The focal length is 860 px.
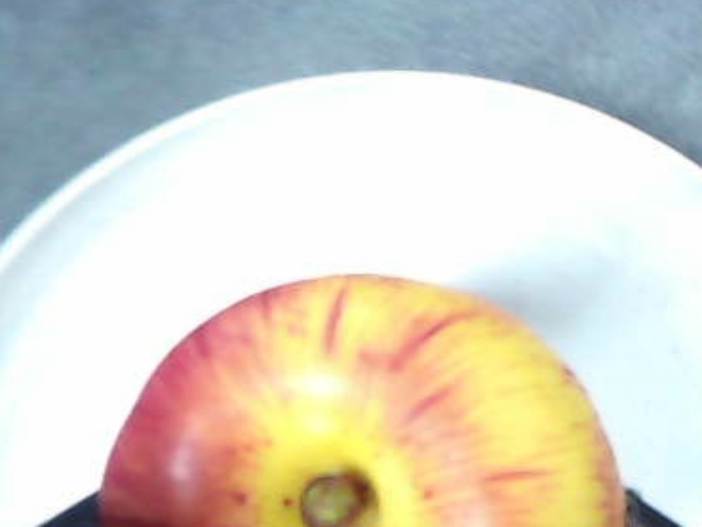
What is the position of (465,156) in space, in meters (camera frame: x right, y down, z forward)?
(0.024, -0.023, 0.184)

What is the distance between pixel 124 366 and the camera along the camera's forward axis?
0.613 feet

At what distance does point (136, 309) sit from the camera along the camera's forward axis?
18.7 cm

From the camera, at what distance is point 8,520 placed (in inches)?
7.13

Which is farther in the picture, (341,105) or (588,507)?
(341,105)

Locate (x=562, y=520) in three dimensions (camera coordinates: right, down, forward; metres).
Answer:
(0.023, 0.028, 0.092)

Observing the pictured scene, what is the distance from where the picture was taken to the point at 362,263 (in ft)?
0.628

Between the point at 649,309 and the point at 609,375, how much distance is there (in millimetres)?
17

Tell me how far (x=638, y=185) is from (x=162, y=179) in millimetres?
98

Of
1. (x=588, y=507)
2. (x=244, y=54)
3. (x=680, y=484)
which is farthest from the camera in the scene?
(x=244, y=54)

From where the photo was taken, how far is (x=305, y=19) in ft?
0.687

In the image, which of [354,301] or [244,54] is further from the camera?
[244,54]

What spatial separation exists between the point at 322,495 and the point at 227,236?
99 mm

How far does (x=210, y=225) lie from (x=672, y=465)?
0.365ft

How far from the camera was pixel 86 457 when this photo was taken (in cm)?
18.5

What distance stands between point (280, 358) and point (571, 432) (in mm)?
35

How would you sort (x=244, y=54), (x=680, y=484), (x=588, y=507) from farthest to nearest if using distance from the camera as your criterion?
1. (x=244, y=54)
2. (x=680, y=484)
3. (x=588, y=507)

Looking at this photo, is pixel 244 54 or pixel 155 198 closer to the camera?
pixel 155 198

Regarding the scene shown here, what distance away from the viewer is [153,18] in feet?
0.696

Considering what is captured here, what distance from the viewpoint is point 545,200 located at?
0.183m

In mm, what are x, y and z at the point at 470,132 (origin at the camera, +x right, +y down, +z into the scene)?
(25, -27, 181)

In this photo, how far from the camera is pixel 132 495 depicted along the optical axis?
0.099 meters
